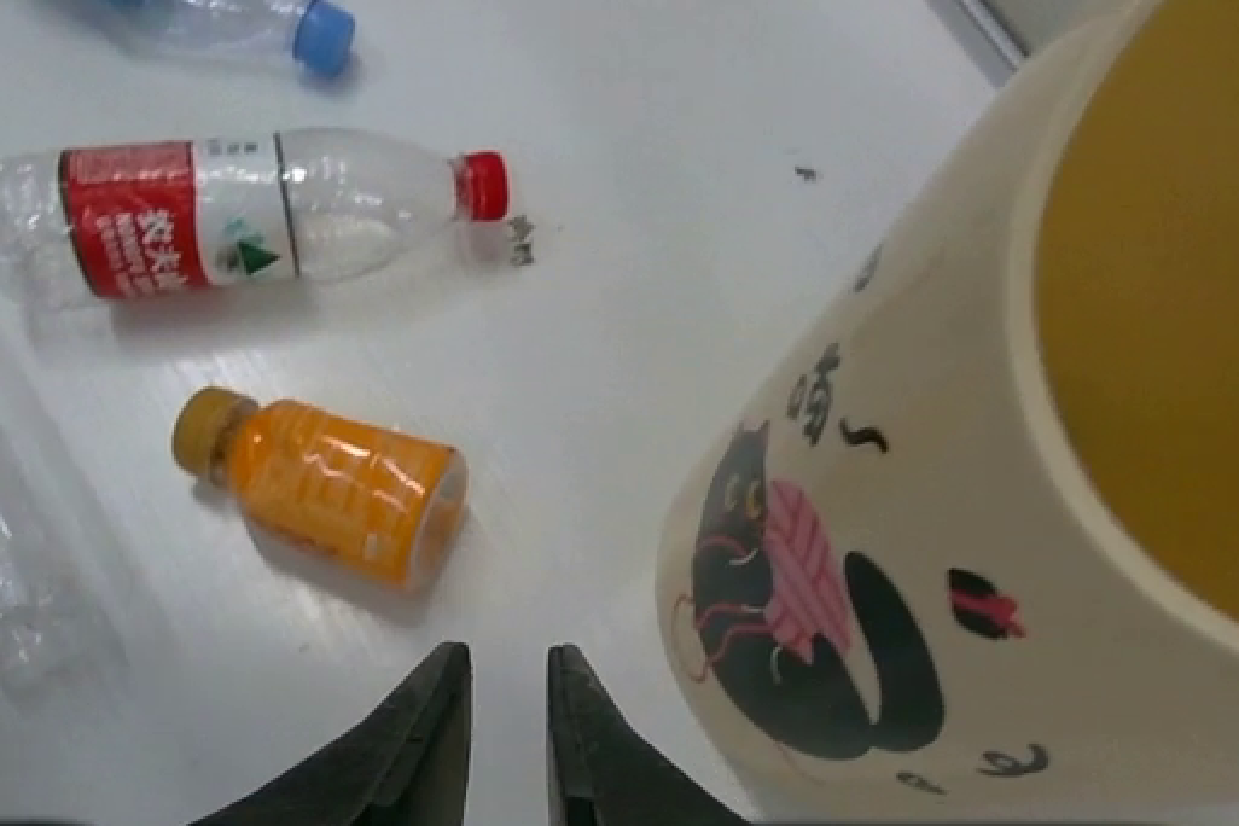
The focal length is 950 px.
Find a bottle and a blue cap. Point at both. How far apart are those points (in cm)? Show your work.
Bottle: at (78, 225), depth ≈ 38.8 cm
Blue cap: at (324, 32), depth ≈ 46.7 cm
Gap in the image plane ≈ 14.8 cm
Depth gap = 46.7 − 38.8 = 7.9 cm
Distance = √(gap in the image plane² + depth gap²) = √(14.8² + 7.9²) = 16.8 cm
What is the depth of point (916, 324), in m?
0.232
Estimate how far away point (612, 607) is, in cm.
43.2
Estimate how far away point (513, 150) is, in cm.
49.6
